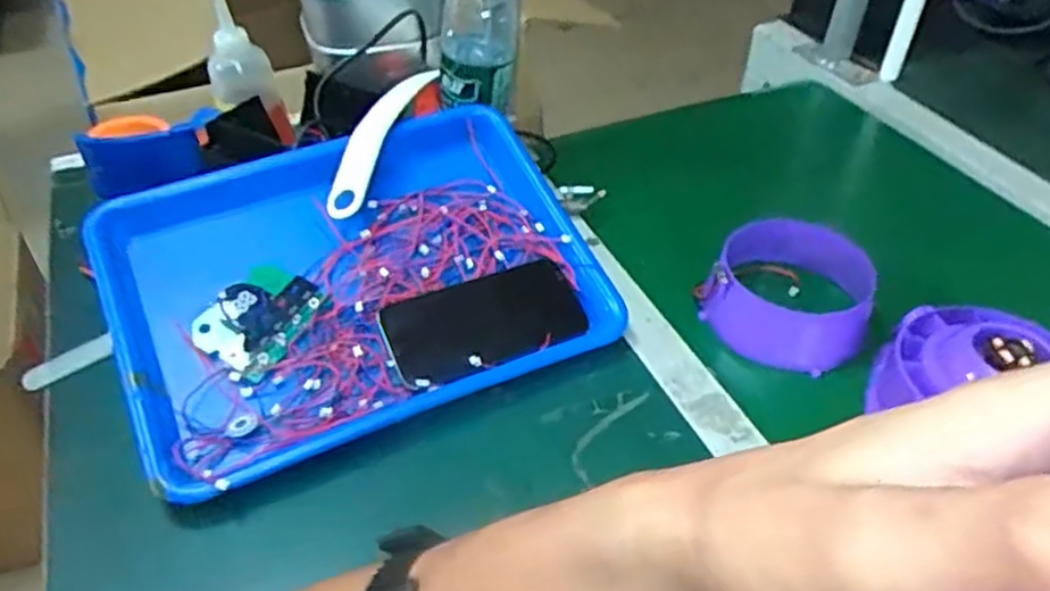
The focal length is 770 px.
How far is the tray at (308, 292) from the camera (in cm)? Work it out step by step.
Edge pixels: (120, 382), (564, 208)
Physical size parallel to the image plane ≈ 35.1 cm
Size in the image = √((564 - 120)² + (382 - 208)²) = 477 px
Depth = focal length · physical size / size in the image = 770 · 35.1 / 477 = 56.7 cm
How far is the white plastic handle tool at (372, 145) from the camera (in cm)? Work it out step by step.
Edge pixels: (420, 72), (333, 219)
Physical size parallel to the image plane ≈ 14.3 cm
Size in the image = √((420 - 333)² + (219 - 72)²) = 171 px
Depth = focal length · physical size / size in the image = 770 · 14.3 / 171 = 64.4 cm
